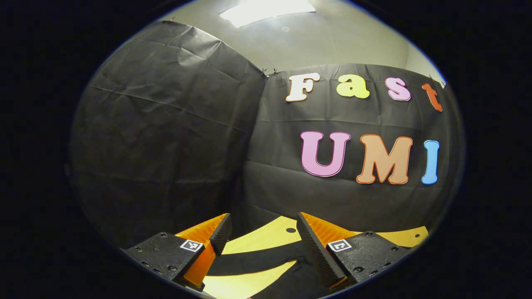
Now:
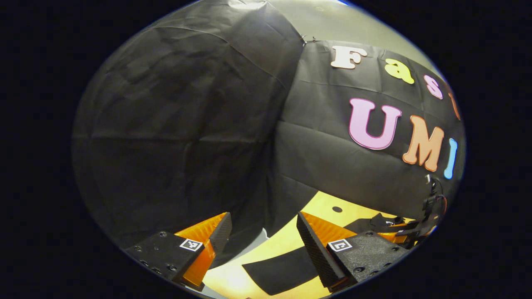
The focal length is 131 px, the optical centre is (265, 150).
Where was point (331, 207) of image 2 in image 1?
[286, 228]
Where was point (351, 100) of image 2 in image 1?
[302, 134]
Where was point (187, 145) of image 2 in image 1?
[168, 186]
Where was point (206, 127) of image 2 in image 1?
[178, 174]
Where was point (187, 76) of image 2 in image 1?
[160, 143]
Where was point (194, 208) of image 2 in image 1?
[178, 228]
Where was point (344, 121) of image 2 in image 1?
[297, 155]
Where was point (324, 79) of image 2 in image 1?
[280, 116]
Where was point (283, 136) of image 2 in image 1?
[249, 172]
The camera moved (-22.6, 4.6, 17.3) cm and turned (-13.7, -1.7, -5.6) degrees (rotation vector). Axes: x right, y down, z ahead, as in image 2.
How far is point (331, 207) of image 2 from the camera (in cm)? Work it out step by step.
Match in image 1: (286, 228)
Lens distortion: too large to triangulate
Estimated depth ≈ 50.6 cm
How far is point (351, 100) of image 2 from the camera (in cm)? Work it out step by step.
Match in image 1: (302, 134)
Lens distortion: too large to triangulate
Estimated depth ≈ 61.5 cm
